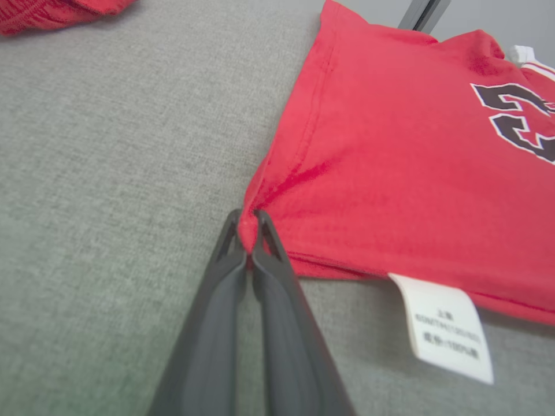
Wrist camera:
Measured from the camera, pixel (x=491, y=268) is 121 mm away.
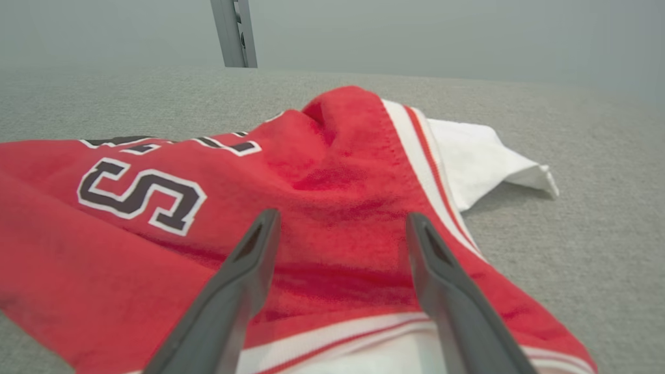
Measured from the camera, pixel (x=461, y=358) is 62 mm away.
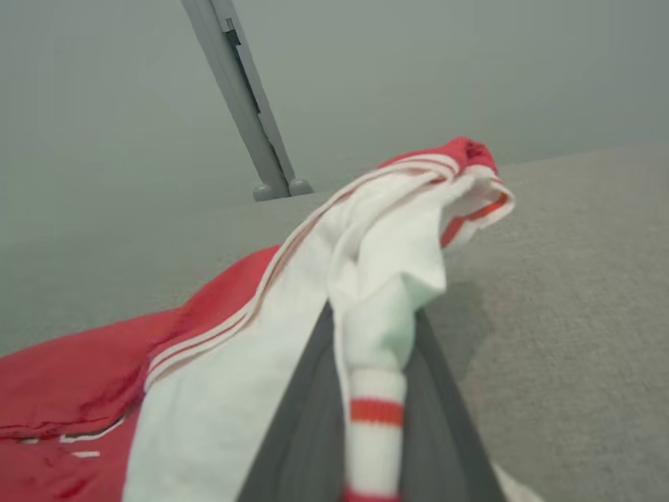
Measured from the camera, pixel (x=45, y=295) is 321 mm away.
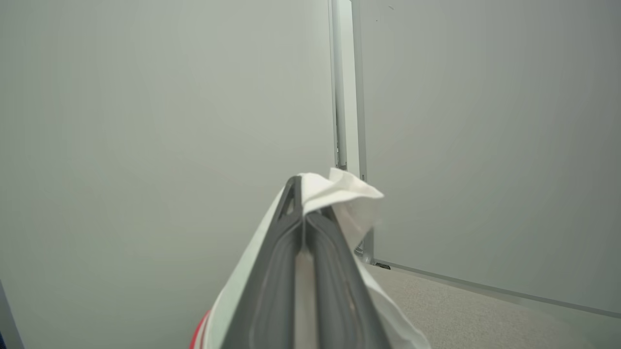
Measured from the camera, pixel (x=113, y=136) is 438 mm away.
